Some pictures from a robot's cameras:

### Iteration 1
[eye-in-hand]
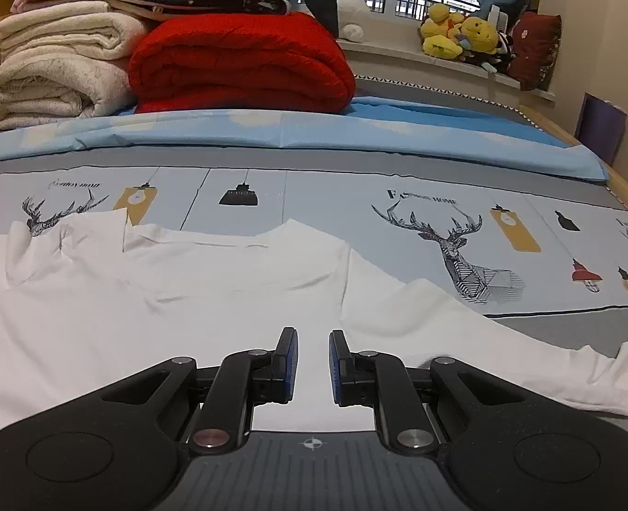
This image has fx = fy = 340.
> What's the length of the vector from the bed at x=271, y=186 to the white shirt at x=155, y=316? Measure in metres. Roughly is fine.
Around 0.29 m.
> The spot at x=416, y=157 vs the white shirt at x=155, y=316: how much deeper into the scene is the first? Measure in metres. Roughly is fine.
Around 0.36 m.

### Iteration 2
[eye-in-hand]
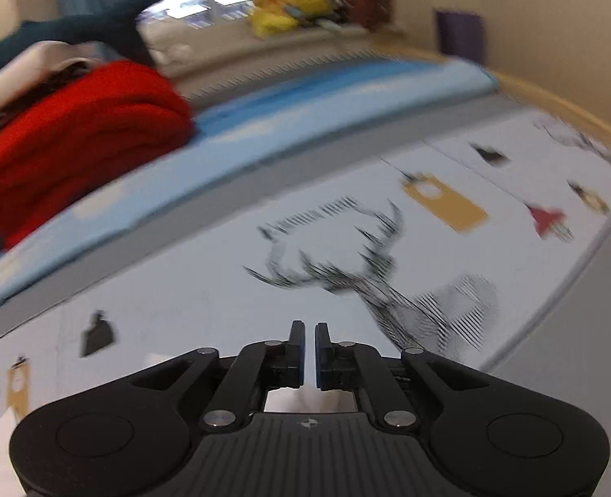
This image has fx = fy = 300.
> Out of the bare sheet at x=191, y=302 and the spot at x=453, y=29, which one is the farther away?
The spot at x=453, y=29.
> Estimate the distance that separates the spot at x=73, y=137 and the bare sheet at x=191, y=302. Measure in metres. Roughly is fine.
Around 0.46 m.
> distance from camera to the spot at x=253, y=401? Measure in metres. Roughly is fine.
Around 0.07 m.
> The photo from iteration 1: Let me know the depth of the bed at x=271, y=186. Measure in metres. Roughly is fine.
Around 0.54 m.
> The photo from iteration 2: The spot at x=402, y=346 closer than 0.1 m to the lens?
No.
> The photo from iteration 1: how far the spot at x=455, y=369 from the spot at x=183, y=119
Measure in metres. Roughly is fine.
Around 0.78 m.
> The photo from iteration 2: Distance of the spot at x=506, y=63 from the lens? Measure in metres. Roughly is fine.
Around 0.86 m.
